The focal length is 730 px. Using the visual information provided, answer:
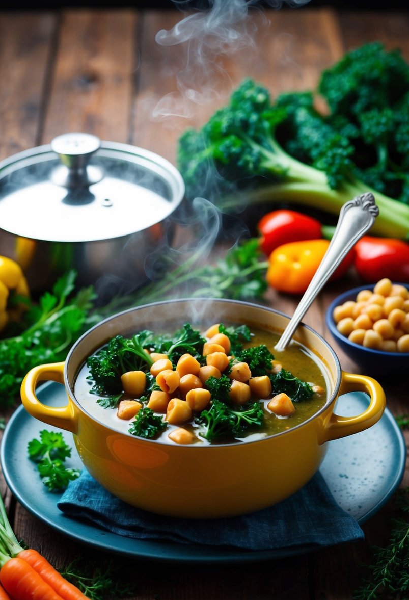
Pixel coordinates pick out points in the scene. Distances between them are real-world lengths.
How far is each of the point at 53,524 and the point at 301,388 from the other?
67 centimetres

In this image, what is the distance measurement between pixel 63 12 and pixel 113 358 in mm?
3922

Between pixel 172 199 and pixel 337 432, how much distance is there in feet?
4.88

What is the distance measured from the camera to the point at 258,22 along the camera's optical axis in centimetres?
485

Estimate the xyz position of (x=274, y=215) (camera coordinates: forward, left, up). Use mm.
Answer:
(3116, -301, 362)

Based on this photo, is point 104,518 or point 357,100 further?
point 357,100

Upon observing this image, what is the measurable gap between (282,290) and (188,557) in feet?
4.93

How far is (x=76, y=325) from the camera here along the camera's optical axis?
8.06 feet

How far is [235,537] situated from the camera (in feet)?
5.34

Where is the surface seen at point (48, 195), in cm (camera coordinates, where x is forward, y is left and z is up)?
(284, 61, 41)

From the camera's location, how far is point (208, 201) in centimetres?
313

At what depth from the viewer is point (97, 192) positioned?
288 centimetres

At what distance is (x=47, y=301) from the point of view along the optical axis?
252cm

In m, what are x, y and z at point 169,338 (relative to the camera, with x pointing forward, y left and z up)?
(2.05, 0.10, -0.11)

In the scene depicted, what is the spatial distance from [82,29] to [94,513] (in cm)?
391

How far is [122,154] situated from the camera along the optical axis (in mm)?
3128

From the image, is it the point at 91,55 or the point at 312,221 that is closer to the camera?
the point at 312,221

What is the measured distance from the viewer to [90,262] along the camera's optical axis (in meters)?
2.65

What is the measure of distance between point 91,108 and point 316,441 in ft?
9.54

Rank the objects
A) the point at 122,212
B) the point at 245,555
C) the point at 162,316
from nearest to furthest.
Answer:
the point at 245,555 → the point at 162,316 → the point at 122,212

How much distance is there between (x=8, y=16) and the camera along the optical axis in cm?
490

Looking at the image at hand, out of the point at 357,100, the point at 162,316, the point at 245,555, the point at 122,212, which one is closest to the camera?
the point at 245,555

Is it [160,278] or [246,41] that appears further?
[246,41]
